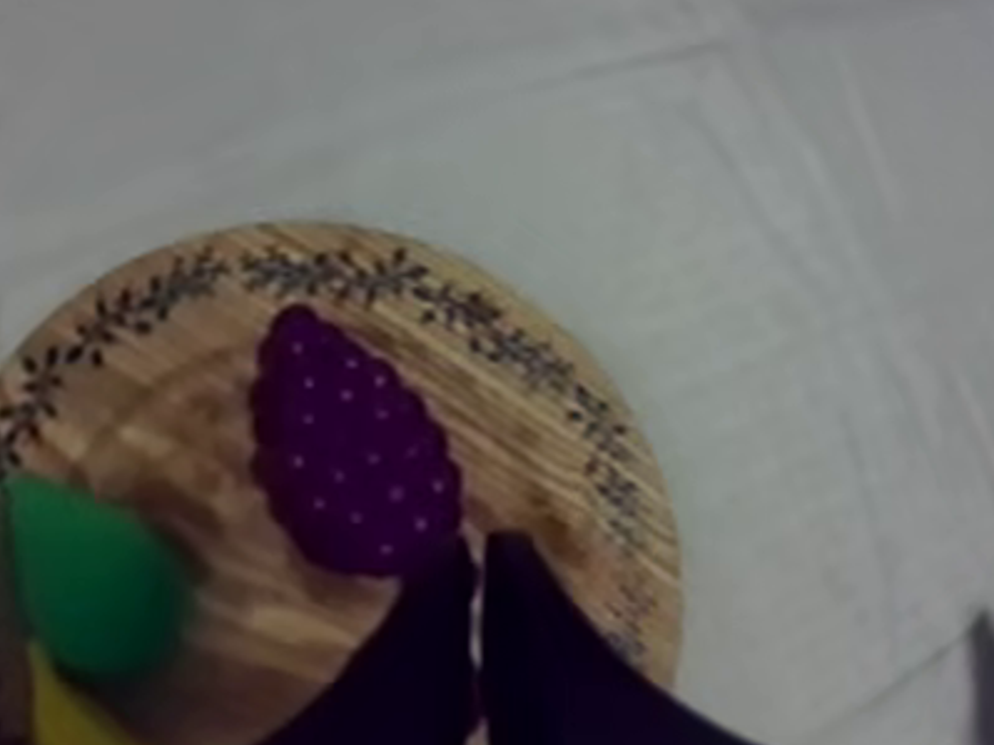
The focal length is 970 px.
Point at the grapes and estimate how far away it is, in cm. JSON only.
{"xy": [347, 444], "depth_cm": 36.5}
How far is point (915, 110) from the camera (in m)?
0.532
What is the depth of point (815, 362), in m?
0.471
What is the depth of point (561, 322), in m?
0.447
